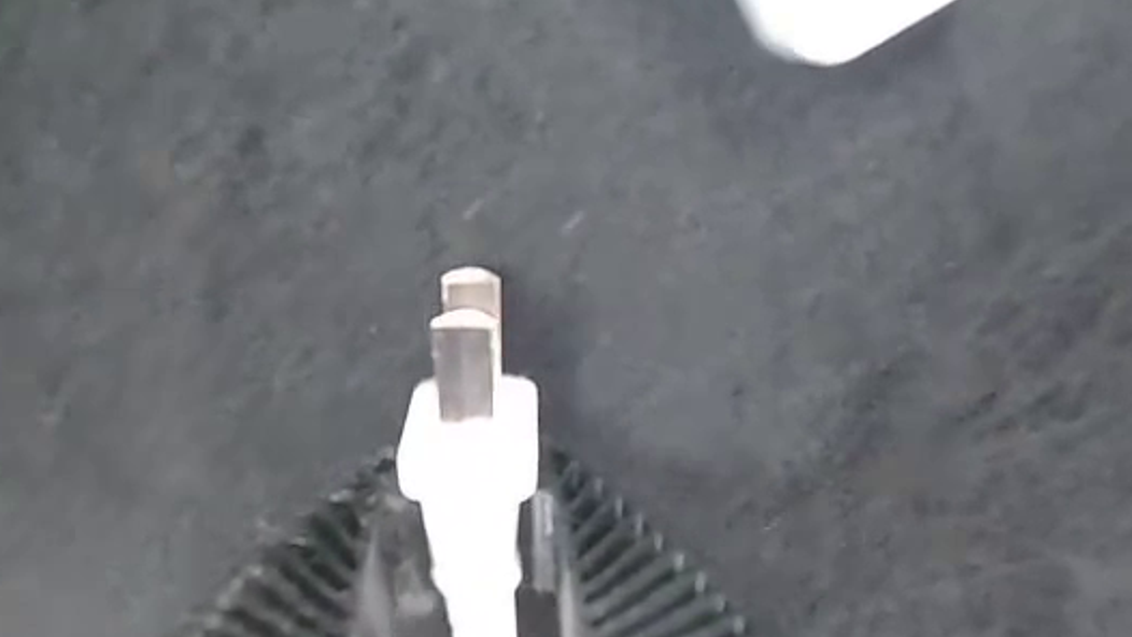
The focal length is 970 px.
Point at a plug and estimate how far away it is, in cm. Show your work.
Location: (474, 489)
Endpoints: (400, 482), (537, 488)
Apparent size = √((537 - 400)² + (488 - 482)²) = 137 px
True size ≈ 1.6 cm
Depth = focal length · true size / apparent size = 970 · 1.6 / 137 = 11.3 cm
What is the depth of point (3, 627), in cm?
12.9
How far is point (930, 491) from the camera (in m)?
0.13
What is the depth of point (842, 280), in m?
0.12
